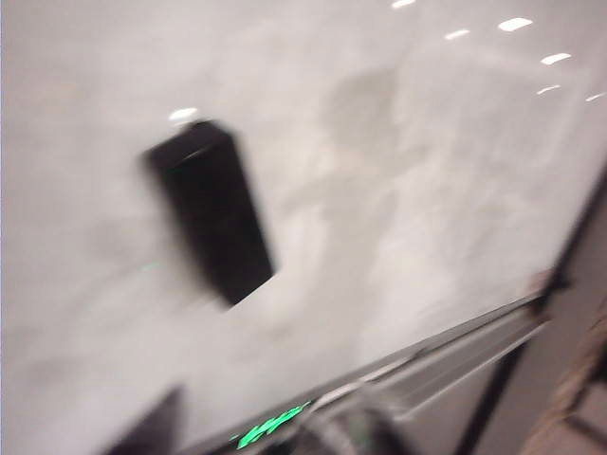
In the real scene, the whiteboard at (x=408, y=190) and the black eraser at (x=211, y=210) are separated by 9.8 inches, point to point.
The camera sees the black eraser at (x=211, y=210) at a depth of 10.0 inches.
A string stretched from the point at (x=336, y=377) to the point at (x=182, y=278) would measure 11.9 inches.
